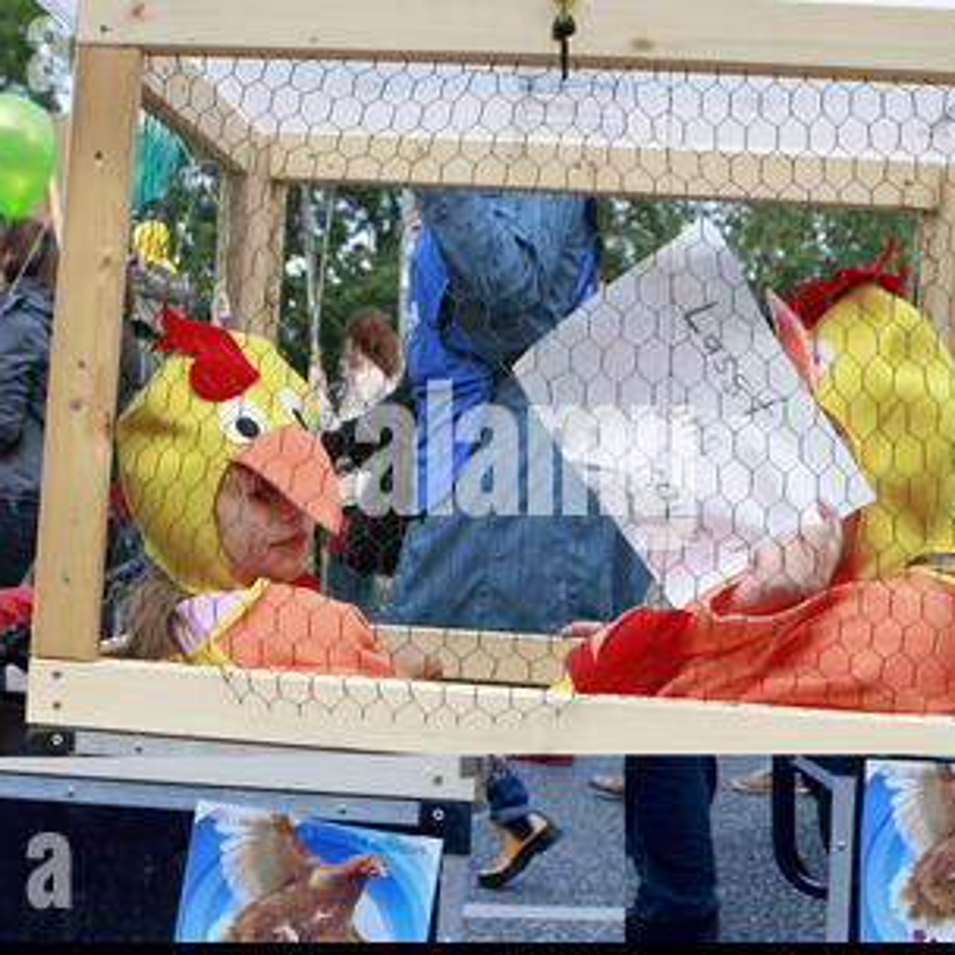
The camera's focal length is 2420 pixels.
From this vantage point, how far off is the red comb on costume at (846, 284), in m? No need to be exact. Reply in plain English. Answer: The red comb on costume at (846, 284) has a depth from the camera of 3.0m.
